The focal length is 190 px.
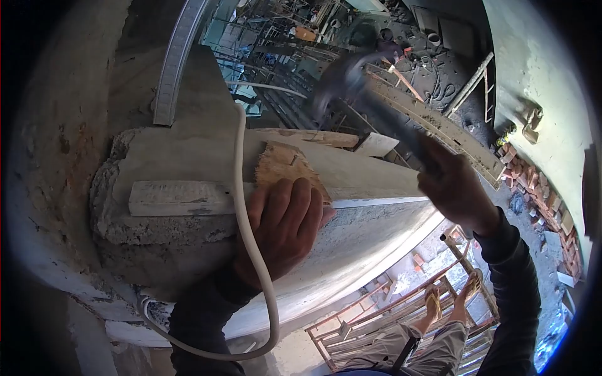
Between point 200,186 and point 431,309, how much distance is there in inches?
48.14

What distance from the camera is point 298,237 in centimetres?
18.6

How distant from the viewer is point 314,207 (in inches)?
7.72

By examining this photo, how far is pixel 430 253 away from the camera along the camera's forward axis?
2264 millimetres

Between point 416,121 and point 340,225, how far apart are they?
0.99 m

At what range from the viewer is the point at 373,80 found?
3.651 ft

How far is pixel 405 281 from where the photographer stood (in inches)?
98.28

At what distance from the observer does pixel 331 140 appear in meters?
0.69

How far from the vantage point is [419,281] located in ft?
7.57

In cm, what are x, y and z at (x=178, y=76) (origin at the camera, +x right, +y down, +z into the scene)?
(-18.8, -17.4, 20.5)

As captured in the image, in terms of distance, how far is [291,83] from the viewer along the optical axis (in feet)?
6.84

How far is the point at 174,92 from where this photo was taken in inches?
8.62

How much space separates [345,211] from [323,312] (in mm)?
2853

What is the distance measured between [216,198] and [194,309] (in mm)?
220

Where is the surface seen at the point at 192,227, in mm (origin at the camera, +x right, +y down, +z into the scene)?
(-112, 36, 168)

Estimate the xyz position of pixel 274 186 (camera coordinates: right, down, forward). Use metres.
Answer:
(-0.029, -0.006, 0.190)

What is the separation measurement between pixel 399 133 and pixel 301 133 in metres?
0.42
